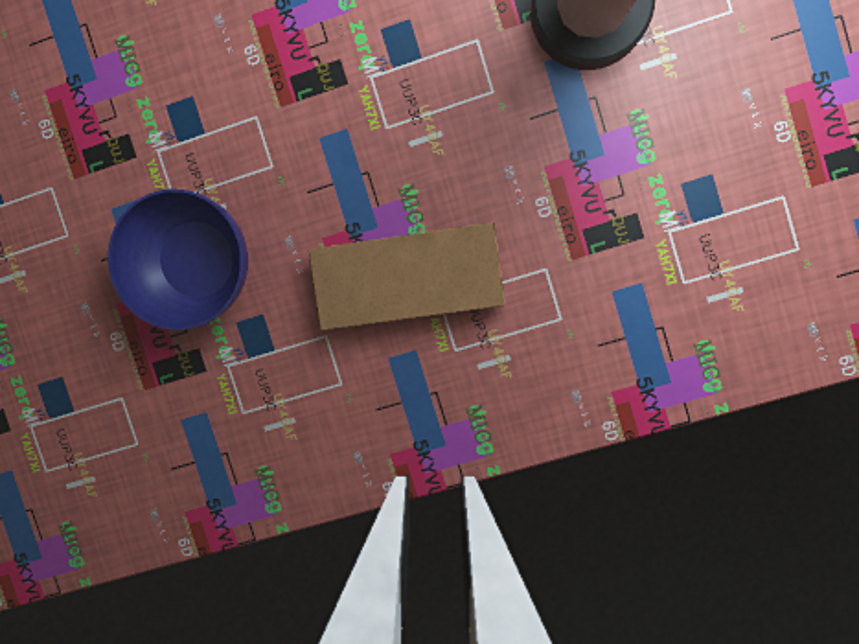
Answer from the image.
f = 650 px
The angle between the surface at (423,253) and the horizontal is 0°.
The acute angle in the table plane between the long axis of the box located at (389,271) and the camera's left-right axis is 8°.
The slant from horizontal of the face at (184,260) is 0°.
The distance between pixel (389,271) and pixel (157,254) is 197 mm.
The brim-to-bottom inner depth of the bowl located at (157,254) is 38 mm.
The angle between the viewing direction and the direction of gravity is 7°.
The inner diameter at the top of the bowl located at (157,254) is 104 mm.
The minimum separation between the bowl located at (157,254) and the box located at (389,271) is 47 mm.
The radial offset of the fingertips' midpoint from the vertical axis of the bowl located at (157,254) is 231 mm.
